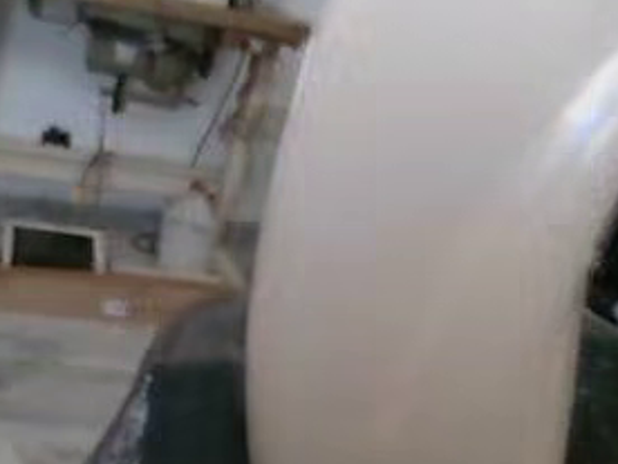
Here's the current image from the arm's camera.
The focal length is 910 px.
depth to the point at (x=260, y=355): 6 cm.
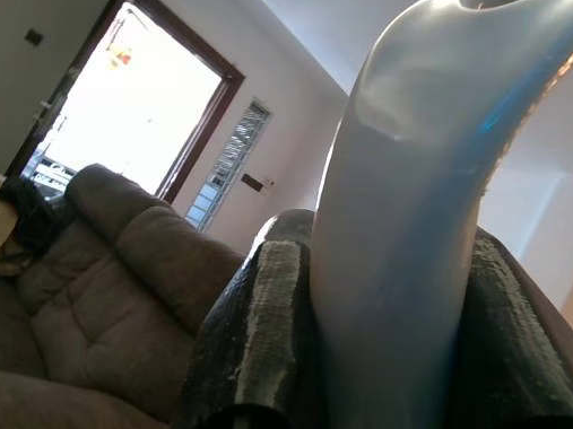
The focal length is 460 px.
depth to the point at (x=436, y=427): 6 cm.
